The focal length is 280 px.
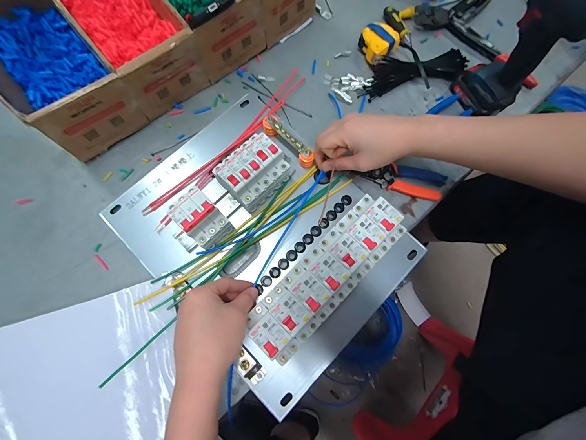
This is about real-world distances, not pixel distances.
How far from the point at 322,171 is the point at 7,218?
1.674 feet

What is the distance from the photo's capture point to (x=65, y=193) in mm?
466

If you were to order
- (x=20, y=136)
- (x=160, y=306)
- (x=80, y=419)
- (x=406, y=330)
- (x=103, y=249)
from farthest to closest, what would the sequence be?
(x=406, y=330), (x=80, y=419), (x=20, y=136), (x=103, y=249), (x=160, y=306)

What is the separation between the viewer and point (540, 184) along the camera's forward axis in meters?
0.335

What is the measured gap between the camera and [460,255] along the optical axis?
35.69 inches

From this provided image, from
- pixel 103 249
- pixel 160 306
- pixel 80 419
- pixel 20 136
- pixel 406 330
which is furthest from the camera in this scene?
pixel 406 330

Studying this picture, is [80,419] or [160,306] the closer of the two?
[160,306]

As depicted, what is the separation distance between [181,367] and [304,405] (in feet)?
2.011

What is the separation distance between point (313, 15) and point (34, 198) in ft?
2.021

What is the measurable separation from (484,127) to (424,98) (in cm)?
22.9

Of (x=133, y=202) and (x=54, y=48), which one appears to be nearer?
(x=133, y=202)

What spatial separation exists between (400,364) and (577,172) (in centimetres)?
69.2

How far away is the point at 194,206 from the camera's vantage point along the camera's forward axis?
14.97 inches

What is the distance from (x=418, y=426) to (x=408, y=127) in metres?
0.590

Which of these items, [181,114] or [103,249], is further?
[181,114]

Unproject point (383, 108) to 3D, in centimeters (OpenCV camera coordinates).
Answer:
(16.7, -20.7, 52.2)

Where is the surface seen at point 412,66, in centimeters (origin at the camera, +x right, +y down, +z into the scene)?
(22.3, -28.5, 52.4)

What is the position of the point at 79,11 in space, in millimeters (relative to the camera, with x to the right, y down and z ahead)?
(-355, -347, 469)

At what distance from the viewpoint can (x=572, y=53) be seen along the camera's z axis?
0.580m

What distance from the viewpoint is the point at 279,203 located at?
1.494 ft

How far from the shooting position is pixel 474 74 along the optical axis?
49.6 centimetres

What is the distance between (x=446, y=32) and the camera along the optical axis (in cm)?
58.0

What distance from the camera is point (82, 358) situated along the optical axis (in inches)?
24.14
